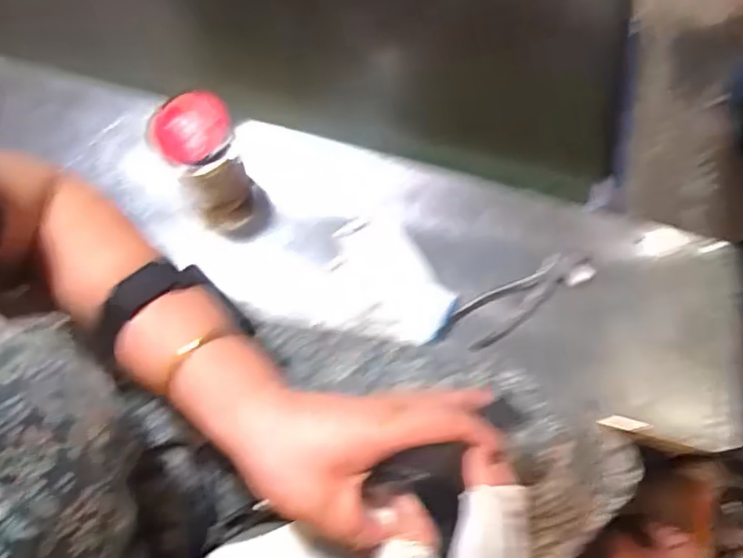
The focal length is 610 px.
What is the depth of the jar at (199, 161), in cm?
60.0
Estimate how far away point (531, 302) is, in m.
0.617
